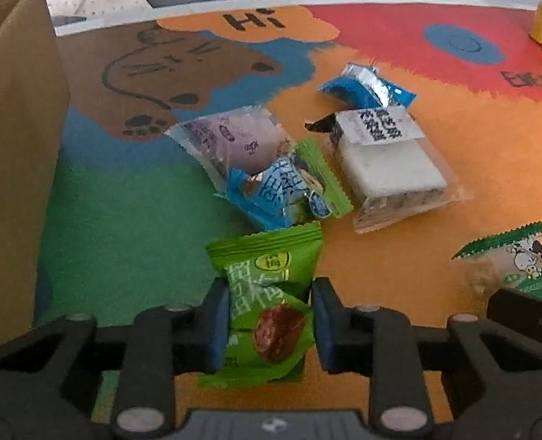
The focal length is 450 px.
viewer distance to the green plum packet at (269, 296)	14.4 centimetres
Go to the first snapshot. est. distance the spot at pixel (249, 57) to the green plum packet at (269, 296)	25.5 centimetres
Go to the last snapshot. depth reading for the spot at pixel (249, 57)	34.6 centimetres
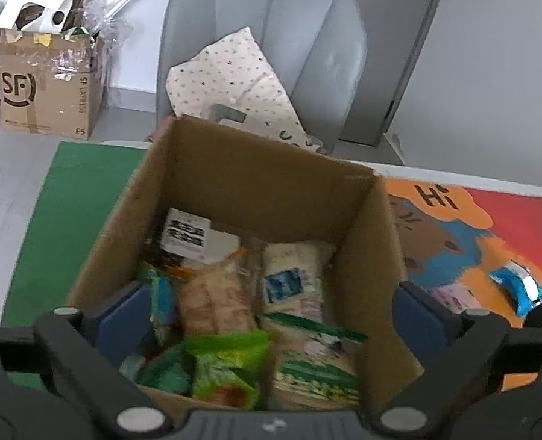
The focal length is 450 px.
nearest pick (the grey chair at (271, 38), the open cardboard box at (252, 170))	the open cardboard box
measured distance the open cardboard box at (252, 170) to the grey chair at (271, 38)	79.7 centimetres
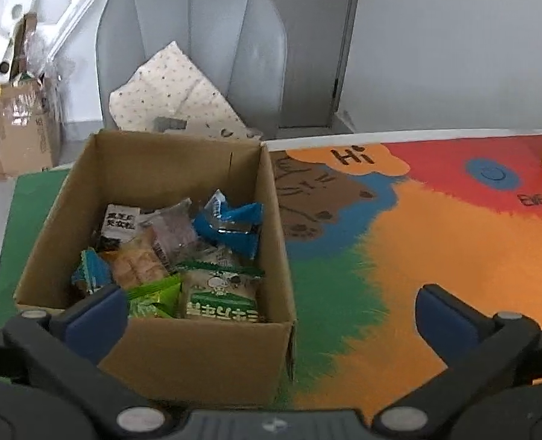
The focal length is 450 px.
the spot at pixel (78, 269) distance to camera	30.9 centimetres
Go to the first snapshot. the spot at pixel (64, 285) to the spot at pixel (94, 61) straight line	21.1 centimetres
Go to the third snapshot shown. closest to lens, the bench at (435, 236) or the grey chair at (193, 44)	the bench
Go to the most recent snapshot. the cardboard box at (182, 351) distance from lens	23.8 centimetres
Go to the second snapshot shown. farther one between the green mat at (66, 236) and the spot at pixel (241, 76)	the spot at pixel (241, 76)
